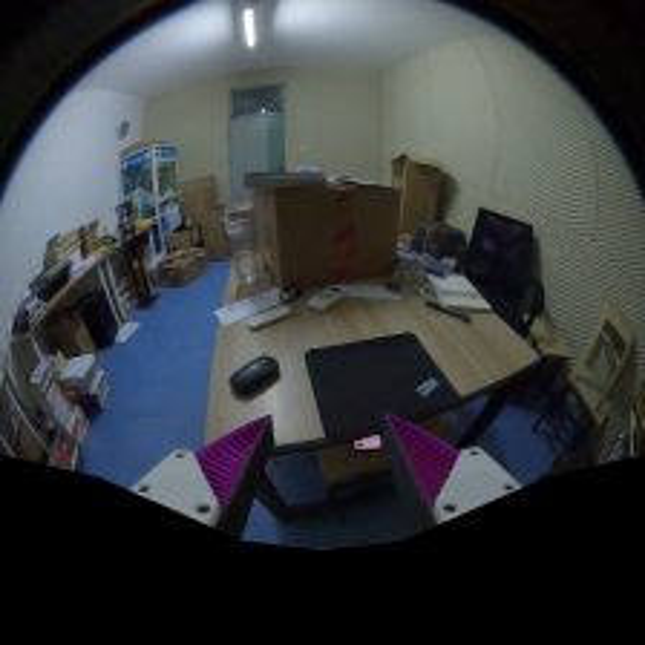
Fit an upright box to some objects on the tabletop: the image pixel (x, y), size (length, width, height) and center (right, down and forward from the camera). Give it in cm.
1. black computer mouse: [257, 372]; [9.8, 4.5, 2.8]; [-12.7, 10.0, 45.4] cm

